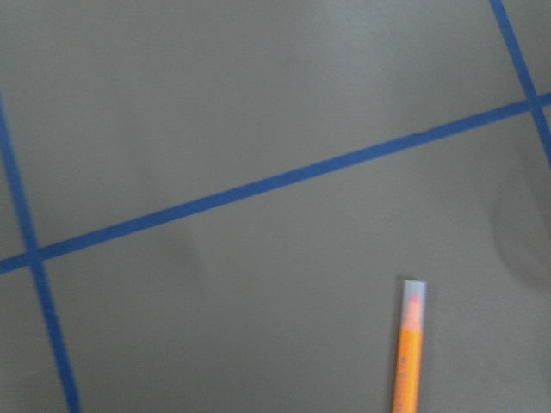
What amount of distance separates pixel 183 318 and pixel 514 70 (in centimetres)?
30.3

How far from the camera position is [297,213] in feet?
0.951

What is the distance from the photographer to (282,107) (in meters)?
0.291

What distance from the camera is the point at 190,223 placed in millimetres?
289

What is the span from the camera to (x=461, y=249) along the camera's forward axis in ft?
0.954

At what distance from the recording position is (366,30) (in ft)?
0.961

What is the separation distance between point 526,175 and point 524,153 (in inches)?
0.63

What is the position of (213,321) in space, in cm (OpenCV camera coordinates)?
(-4.4, 8.2, 28.8)

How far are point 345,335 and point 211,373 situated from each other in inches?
3.96

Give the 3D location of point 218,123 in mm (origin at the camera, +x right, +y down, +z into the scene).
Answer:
(-42, -62, 290)

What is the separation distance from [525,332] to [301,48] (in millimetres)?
264

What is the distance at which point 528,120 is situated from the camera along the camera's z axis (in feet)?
0.962

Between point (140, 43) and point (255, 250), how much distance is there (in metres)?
0.172

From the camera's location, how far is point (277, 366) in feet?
0.945

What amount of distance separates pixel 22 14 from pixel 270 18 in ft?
0.595

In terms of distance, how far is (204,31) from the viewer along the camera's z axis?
0.291 meters

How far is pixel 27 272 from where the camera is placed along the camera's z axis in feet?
0.942

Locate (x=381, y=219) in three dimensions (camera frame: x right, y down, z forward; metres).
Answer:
(0.077, 0.008, 0.290)
